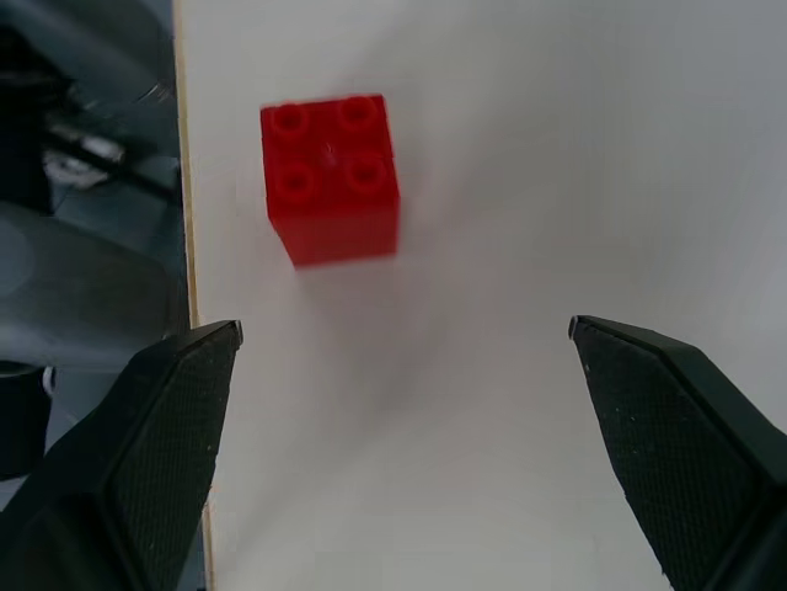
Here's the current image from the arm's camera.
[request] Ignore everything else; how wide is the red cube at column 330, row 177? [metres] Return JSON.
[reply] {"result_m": 0.030}
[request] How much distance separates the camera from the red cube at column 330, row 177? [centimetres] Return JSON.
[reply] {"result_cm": 11.3}
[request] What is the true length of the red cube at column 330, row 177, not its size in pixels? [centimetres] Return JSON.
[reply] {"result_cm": 4.5}
